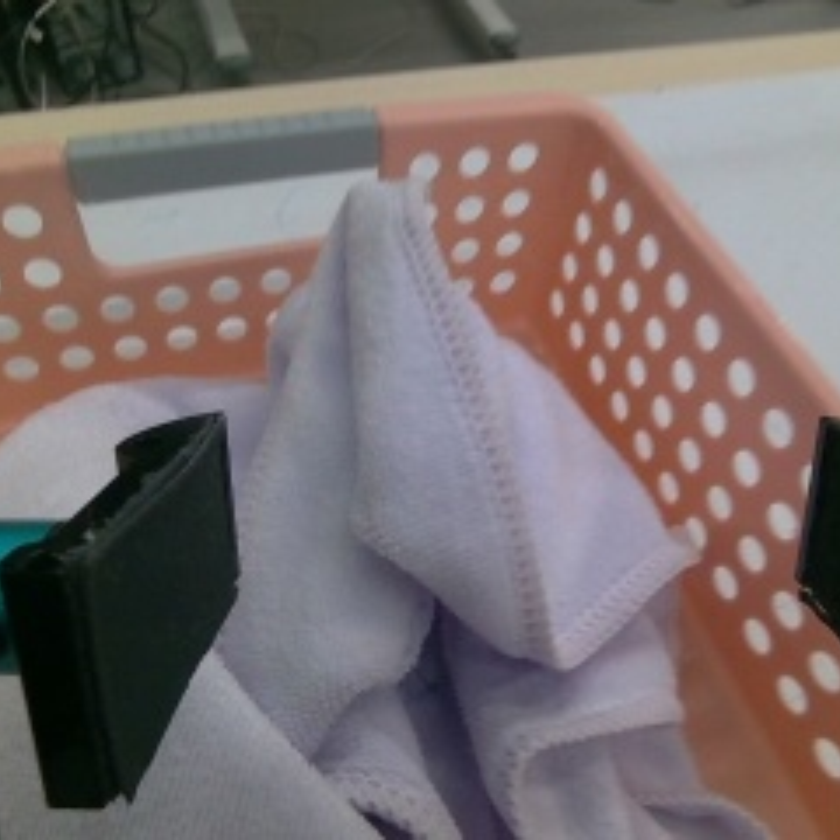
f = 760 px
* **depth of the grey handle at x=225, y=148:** 7.5 inches
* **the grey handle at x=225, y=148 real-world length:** 3.2 inches
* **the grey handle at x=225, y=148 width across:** 0.6 inches
